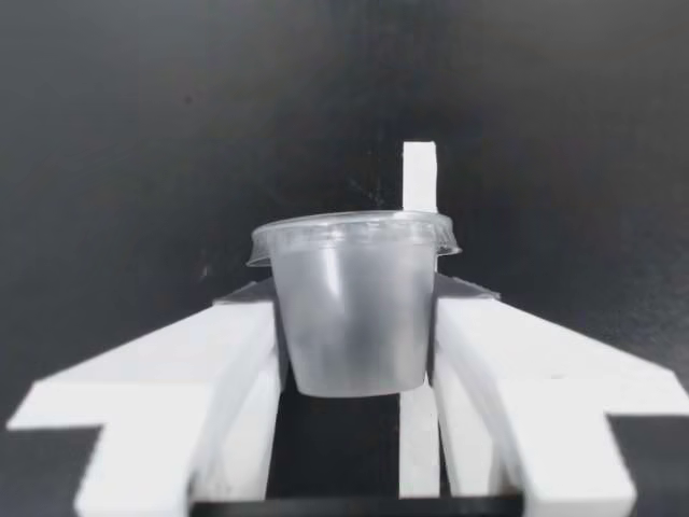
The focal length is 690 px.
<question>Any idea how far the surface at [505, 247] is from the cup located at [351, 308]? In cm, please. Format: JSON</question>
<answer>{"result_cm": 7.4}</answer>
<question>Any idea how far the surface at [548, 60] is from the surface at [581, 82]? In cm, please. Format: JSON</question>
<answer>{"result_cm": 1.1}</answer>
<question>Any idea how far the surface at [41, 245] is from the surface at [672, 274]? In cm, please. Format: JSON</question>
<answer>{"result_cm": 15.6}</answer>
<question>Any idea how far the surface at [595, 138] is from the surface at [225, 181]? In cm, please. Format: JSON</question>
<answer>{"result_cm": 9.7}</answer>
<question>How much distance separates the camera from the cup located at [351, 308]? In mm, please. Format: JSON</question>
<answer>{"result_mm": 105}</answer>
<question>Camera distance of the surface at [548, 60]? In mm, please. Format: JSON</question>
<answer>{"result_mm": 190}</answer>
